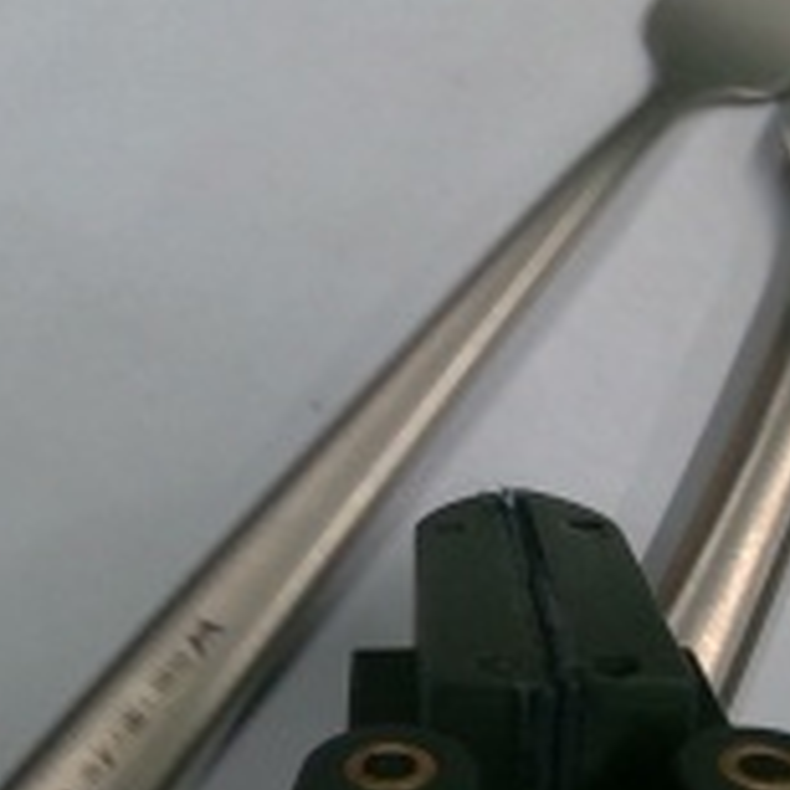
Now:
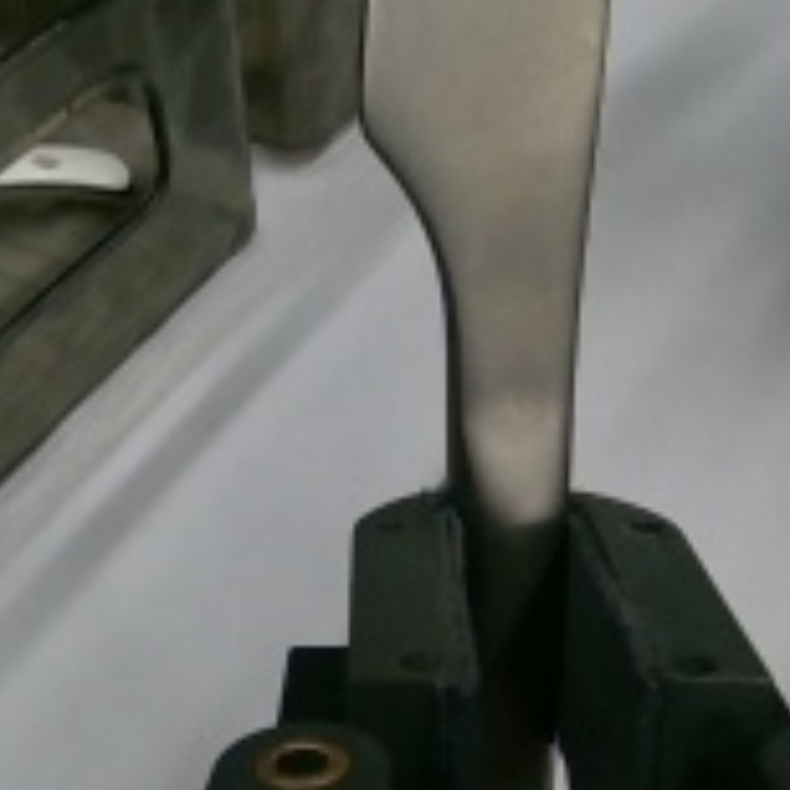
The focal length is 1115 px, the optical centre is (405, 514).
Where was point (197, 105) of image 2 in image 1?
out of view
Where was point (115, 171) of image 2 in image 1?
out of view
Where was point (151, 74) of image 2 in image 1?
out of view
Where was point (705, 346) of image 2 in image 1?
out of view
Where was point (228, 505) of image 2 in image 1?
out of view
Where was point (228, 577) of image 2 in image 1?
out of view
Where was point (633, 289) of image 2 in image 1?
out of view
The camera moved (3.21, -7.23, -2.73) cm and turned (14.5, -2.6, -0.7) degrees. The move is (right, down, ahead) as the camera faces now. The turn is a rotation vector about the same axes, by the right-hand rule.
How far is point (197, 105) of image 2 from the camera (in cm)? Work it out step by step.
Match in image 1: out of view, so can't triangulate
Depth ≈ 22.7 cm
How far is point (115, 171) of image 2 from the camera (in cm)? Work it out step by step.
Match in image 1: out of view, so can't triangulate
Depth ≈ 26.9 cm
